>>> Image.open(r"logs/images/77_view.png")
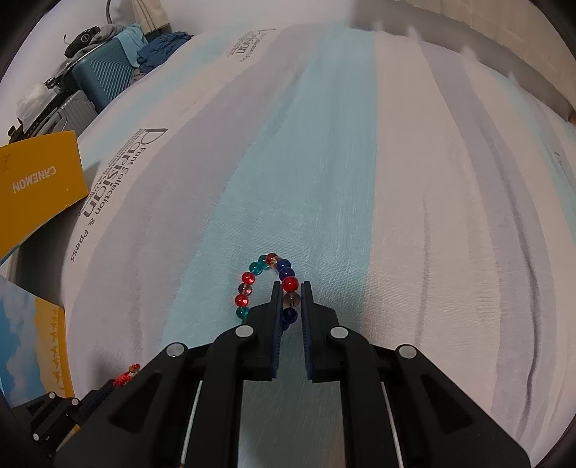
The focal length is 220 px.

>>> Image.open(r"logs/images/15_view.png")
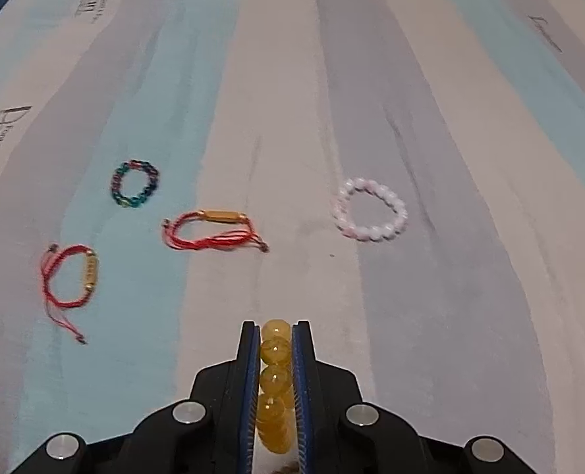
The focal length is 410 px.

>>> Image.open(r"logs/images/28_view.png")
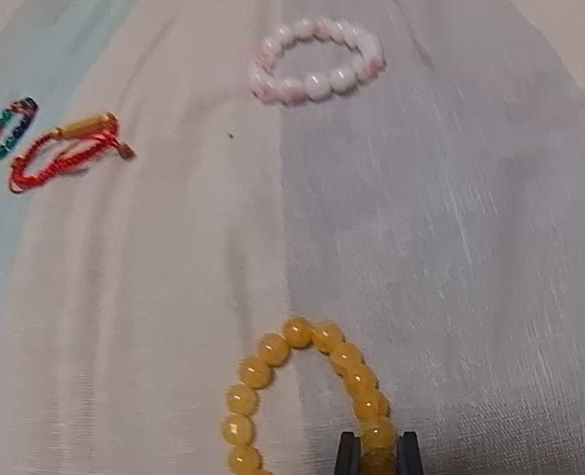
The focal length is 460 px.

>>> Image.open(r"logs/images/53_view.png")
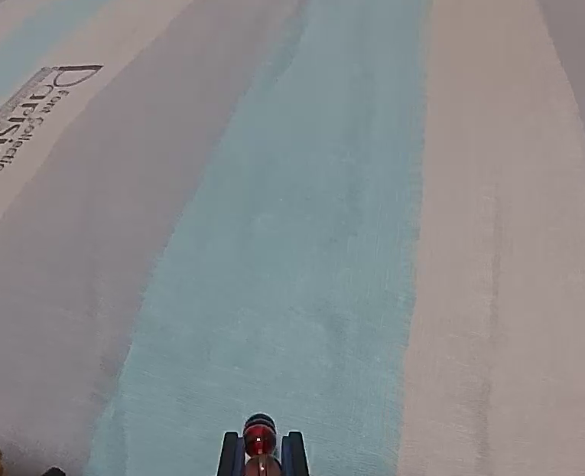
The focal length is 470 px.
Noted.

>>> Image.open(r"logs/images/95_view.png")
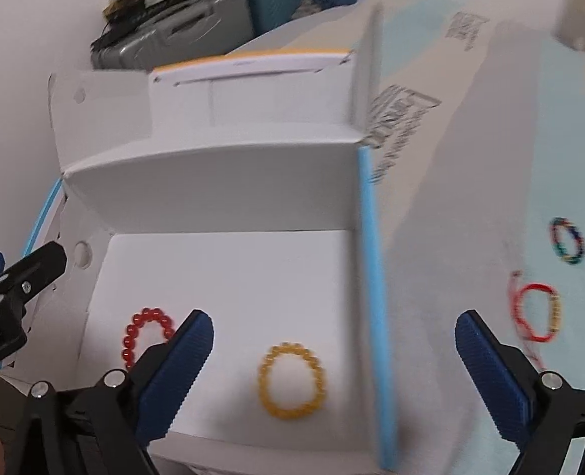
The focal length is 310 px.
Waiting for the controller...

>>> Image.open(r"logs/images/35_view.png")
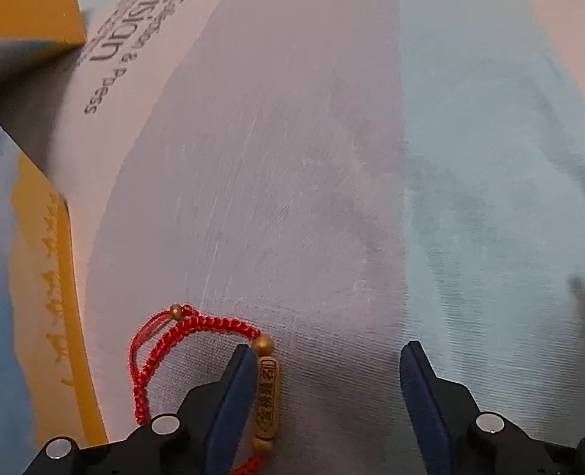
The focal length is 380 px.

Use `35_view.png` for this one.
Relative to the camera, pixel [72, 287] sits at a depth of sixteen centimetres.
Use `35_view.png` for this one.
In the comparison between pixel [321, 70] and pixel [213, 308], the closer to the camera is pixel [213, 308].
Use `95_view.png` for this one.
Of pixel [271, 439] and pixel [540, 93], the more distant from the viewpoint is pixel [540, 93].
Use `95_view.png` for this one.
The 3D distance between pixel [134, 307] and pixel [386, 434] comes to twenty-nine centimetres.
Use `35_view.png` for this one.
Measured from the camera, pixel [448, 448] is seven centimetres away.
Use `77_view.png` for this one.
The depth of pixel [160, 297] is sixteen centimetres.
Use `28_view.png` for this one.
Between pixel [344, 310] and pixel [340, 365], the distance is two centimetres.
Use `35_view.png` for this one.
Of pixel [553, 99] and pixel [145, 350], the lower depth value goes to pixel [145, 350].
